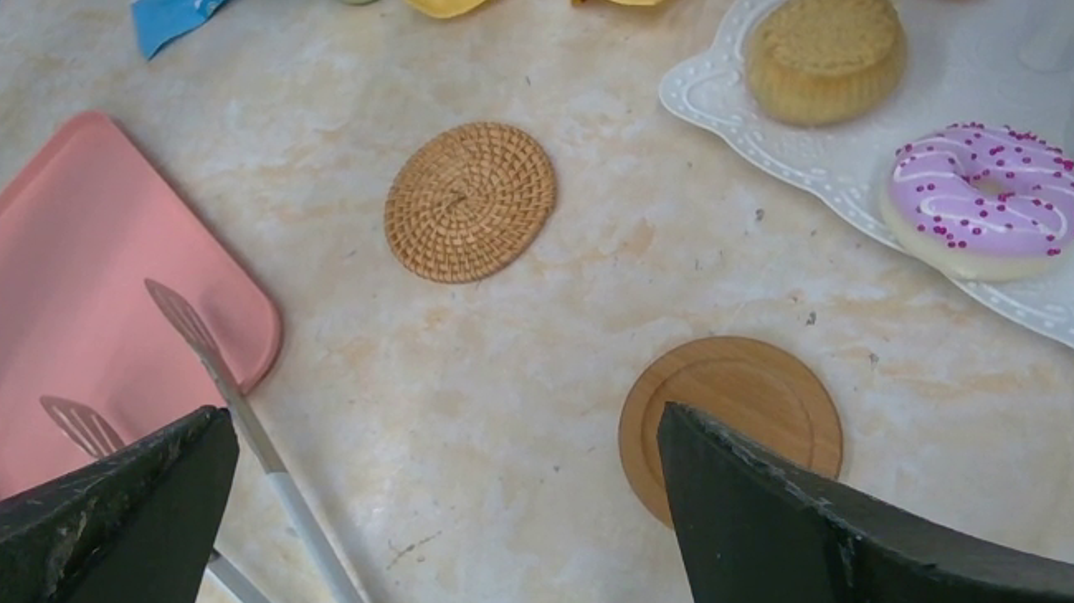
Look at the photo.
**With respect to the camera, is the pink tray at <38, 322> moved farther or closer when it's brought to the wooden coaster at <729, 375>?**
closer

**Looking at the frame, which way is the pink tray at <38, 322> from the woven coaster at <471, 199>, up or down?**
down

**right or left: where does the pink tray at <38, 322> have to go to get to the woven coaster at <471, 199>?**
right

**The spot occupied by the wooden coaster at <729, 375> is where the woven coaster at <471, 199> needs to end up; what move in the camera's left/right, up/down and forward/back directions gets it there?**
right by 112 millimeters, down by 91 millimeters, back by 85 millimeters

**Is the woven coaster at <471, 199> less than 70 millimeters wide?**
no

